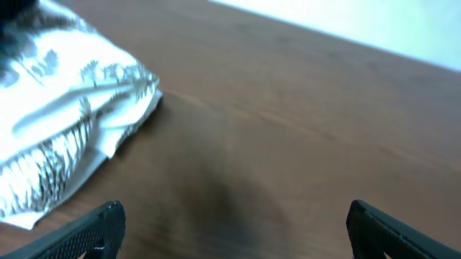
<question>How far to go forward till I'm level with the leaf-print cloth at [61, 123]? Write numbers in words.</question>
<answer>six centimetres</answer>
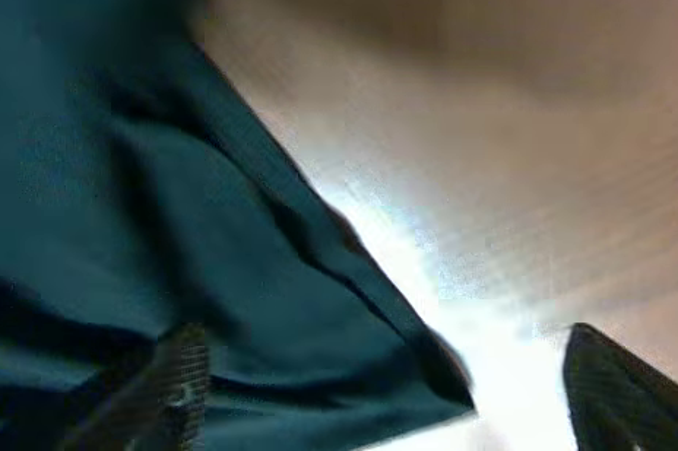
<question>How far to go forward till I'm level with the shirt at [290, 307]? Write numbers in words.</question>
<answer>seven centimetres</answer>
